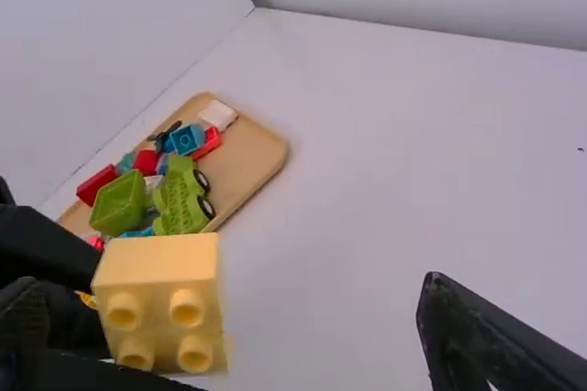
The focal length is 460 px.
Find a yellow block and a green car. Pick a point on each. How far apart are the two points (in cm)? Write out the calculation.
Yellow block: at (154, 285), depth ≈ 11.5 cm
Green car: at (185, 211), depth ≈ 46.6 cm
Difference across the image ≈ 4.7 cm
Depth difference = 46.6 - 11.5 = 35.1 cm
Distance = √(difference across the image² + depth difference²) = √(4.7² + 35.1²) = 35.4 cm
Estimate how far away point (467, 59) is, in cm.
42.5
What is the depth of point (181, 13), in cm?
77.3
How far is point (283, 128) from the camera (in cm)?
51.9
